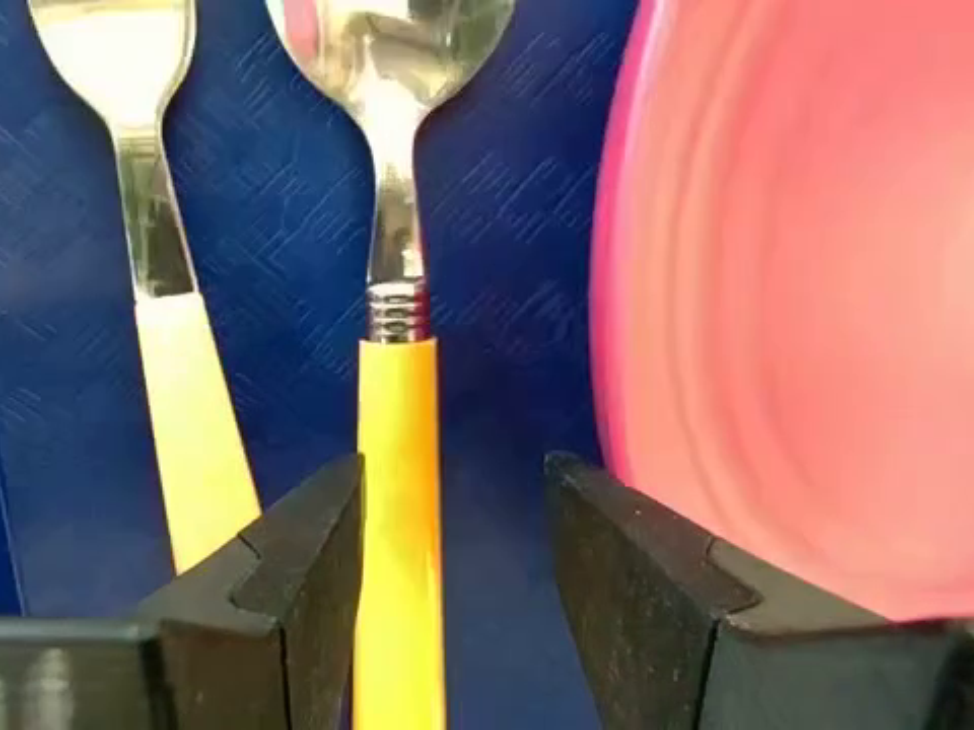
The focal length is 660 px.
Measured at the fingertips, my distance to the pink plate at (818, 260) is 8.5 centimetres.
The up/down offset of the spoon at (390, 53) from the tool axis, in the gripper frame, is 6.7 centimetres up.
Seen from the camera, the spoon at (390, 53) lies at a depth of 10.3 centimetres.
